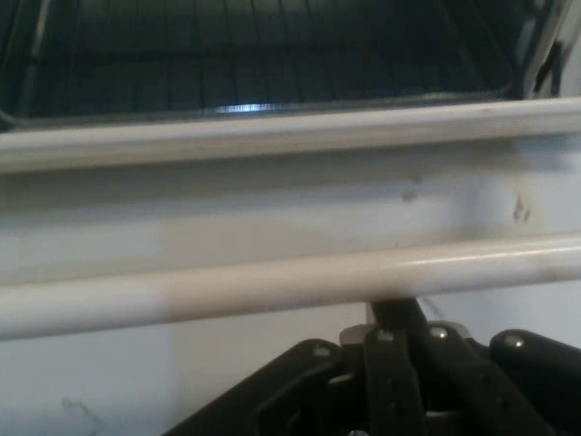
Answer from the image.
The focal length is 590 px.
Judging by eye, the spot at pixel (188, 203) is 42.7cm from the camera.
The Euclidean distance from the spot at pixel (106, 3) to the spot at pixel (424, 165) measures 34.7cm.
Comparing the spot at pixel (130, 231) and the spot at pixel (106, 3), the smaller distance from the camera belongs to the spot at pixel (130, 231).
